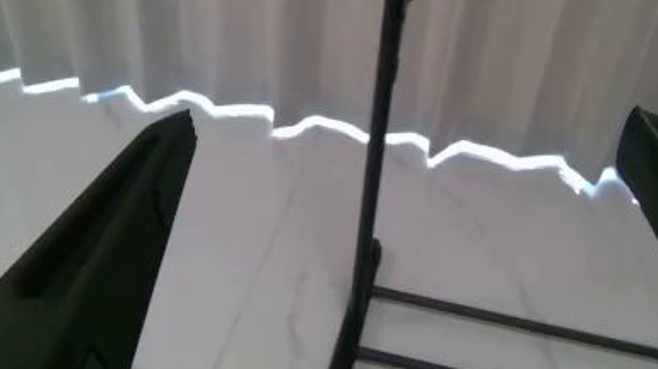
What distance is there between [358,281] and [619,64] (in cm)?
83.5

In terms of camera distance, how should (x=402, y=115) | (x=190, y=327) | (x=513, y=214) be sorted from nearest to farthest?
1. (x=190, y=327)
2. (x=513, y=214)
3. (x=402, y=115)

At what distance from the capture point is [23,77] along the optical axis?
5.061ft

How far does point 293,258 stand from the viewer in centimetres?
112.0

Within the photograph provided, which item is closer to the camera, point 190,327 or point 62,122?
point 190,327

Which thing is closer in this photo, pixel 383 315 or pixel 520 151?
pixel 383 315

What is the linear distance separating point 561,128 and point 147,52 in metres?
1.109

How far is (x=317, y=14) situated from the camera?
1.361 meters

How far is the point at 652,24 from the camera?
1.162m

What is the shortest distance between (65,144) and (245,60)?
0.485m

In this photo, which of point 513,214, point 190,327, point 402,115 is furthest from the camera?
point 402,115

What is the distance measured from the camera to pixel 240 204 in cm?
124.2

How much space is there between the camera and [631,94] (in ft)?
4.133

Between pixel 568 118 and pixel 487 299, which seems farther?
pixel 568 118

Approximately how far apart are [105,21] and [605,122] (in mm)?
1308

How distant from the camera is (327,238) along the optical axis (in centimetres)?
118.1

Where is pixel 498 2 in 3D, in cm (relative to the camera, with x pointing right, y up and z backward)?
(40.4, 43.2, -125.4)

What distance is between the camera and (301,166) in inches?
54.14

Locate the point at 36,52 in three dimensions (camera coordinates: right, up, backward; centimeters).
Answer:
(-79.3, 36.3, -152.3)

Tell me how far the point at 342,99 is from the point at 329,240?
0.471m

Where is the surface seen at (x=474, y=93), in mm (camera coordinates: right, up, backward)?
(381, 238, -1399)

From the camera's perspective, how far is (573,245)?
1211 millimetres

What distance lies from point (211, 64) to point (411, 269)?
2.580 ft
